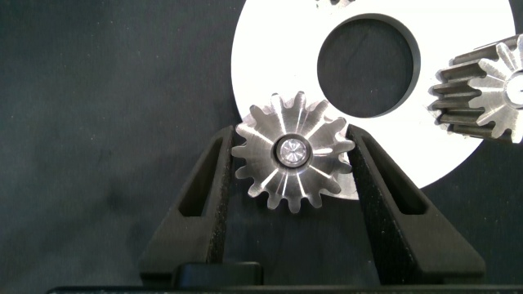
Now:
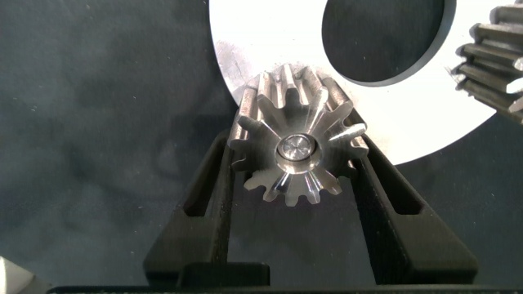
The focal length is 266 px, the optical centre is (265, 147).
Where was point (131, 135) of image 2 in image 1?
[164, 162]
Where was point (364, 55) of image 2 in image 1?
[356, 96]
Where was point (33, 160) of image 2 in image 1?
[76, 184]
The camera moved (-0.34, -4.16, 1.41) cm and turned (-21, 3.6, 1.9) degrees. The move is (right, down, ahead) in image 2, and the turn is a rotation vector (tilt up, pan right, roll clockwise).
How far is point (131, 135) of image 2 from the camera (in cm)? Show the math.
Same point in image 1: (164, 162)
Lens distortion: small
Corrected for the turn = (164, 162) rotated by (21, -3.6, -1.9) degrees = (138, 65)
Parallax in y = 65 - 135 = -70 px
Pixels from centre = 65 - 147 = -82 px
Depth = (focal length * move down - pixels from centre * move ahead) / parallax = (266 * (-4.16) - (-82) * 1.41) / (-70) = (-1106.56 - (-115.62)) / (-70) = -990.94 / (-70) = 14.2 cm
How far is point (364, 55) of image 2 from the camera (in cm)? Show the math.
Same point in image 1: (356, 96)
Lens distortion: small
Corrected for the turn = (356, 96) rotated by (21, -3.6, -1.9) degrees = (346, -19)
Parallax in y = -19 - 55 = -74 px
Pixels from centre = -19 - 147 = -166 px
Depth = (focal length * move down - pixels from centre * move ahead) / parallax = (266 * (-4.16) - (-166) * 1.41) / (-74) = (-1106.56 - (-234.06)) / (-74) = -872.5 / (-74) = 11.8 cm
